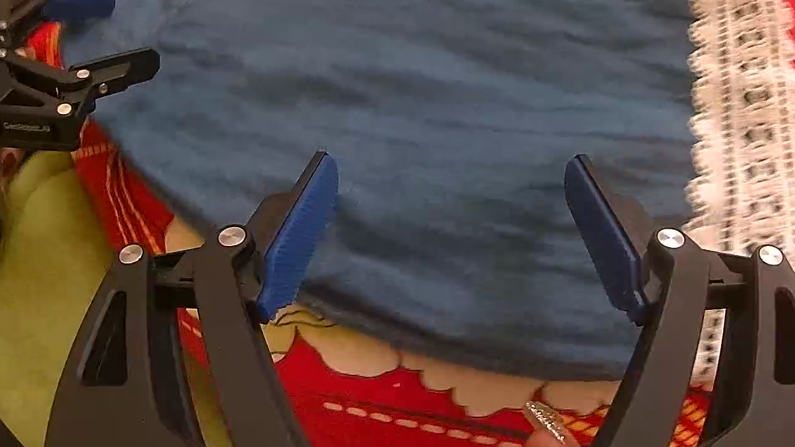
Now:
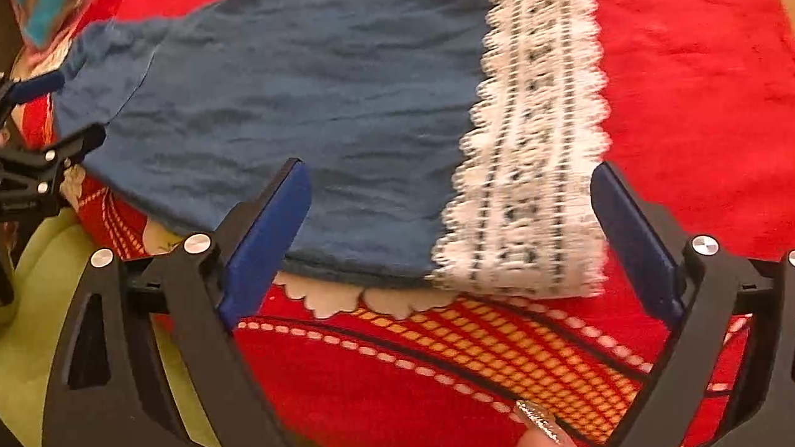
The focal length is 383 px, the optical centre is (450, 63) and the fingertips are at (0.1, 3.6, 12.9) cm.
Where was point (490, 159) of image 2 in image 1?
[722, 221]
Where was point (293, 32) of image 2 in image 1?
out of view
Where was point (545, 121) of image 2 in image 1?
[772, 185]
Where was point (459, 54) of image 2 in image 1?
[663, 72]
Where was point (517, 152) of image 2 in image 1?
[749, 218]
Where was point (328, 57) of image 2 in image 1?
[479, 31]
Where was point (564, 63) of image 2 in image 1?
[780, 115]
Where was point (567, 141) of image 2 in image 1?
[794, 214]
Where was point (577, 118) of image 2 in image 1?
out of view
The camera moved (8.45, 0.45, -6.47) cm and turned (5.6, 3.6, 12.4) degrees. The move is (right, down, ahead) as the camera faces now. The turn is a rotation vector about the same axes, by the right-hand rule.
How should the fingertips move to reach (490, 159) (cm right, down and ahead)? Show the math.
Match in image 1: (722, 221)
Lens distortion: too large to triangulate
Depth by eye ≈ 17.1 cm
Right of the camera = (x − centre x) × depth / focal length = (490 − 450) × 17.1 / 383 = 1.8 cm
Down from the camera = (y − centre y) × depth / focal length = (159 − 63) × 17.1 / 383 = 4.3 cm
From the fingertips = (right, down, depth) − fingertips = (1.8, 4.3, 17.1) − (0.1, 3.6, 12.9) = (1.7, 0.7, 4.2) cm
Between the fingers? no
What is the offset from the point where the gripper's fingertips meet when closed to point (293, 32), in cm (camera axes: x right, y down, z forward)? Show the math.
Match in image 1: out of view, so can't triangulate
Depth by eye ≈ 26.7 cm
Right of the camera ≈ -11.7 cm
Down from the camera ≈ -2.3 cm
From the fingertips = (right, down, depth) − fingertips = (-11.7, -2.3, 26.7) − (0.1, 3.6, 12.9) = (-11.8, -5.9, 13.8) cm
Between the fingers? no
